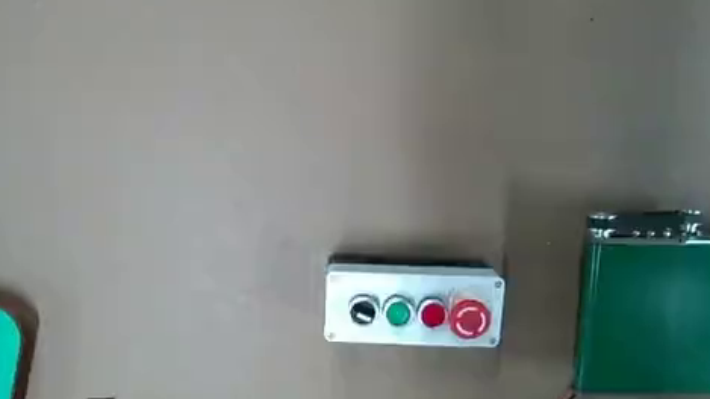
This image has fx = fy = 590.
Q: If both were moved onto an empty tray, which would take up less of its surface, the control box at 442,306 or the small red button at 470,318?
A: the small red button
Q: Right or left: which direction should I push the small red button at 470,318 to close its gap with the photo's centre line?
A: left
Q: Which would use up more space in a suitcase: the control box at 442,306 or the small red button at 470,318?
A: the control box
